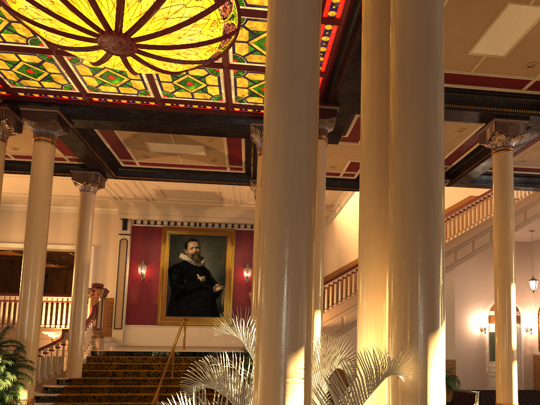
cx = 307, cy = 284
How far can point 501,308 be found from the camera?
7.94 meters

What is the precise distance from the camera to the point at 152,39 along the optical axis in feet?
18.5

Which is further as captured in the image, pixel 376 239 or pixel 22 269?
pixel 22 269

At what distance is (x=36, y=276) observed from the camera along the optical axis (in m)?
7.82

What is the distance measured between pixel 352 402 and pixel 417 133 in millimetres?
1722

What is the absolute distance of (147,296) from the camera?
15831 mm

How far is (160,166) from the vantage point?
458 inches

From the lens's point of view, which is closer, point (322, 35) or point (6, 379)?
point (322, 35)

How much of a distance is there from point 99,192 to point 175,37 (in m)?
9.86

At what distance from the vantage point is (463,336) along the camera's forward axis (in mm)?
17334

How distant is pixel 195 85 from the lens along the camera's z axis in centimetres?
770

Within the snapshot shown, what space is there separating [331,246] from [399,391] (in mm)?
14485

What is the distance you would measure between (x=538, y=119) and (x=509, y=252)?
246 cm

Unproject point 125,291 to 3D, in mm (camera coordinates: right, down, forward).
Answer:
(-6178, 245, 15668)

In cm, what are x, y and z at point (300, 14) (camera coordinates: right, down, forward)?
(-6, -165, 281)

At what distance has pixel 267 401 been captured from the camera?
258 cm

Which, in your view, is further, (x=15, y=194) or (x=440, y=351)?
(x=15, y=194)

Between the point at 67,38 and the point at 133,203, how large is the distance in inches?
400

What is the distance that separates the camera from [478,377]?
17.3m

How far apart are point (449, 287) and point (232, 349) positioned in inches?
259

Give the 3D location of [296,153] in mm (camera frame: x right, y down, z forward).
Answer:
(-67, -777, 2720)

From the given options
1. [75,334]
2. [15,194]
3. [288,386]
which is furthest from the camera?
[15,194]

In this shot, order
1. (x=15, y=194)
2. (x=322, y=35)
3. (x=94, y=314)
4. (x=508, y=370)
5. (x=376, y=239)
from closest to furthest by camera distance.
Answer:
(x=376, y=239)
(x=322, y=35)
(x=508, y=370)
(x=94, y=314)
(x=15, y=194)
